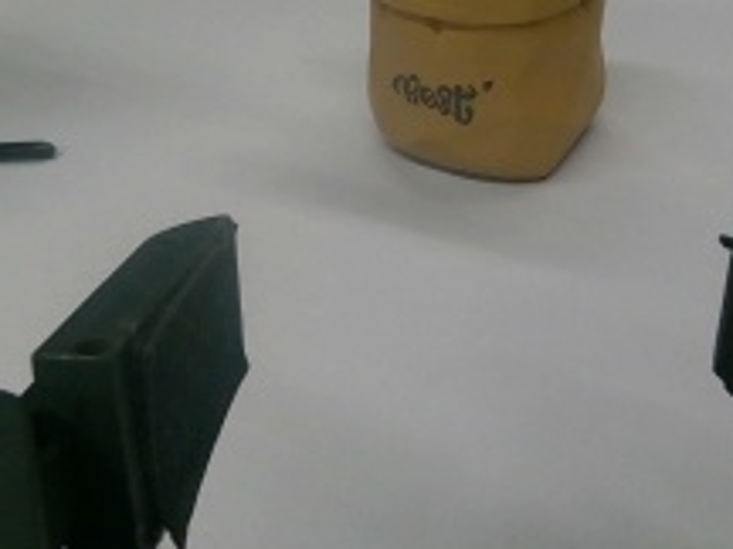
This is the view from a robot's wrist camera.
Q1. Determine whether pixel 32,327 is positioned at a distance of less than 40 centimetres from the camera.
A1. yep

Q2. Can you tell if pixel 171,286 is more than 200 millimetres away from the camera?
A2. nope

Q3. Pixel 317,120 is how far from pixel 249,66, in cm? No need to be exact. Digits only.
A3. 7

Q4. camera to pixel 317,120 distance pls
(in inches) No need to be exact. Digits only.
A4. 12

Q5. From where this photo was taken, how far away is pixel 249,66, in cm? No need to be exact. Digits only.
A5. 35

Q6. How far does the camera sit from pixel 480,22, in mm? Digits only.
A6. 212

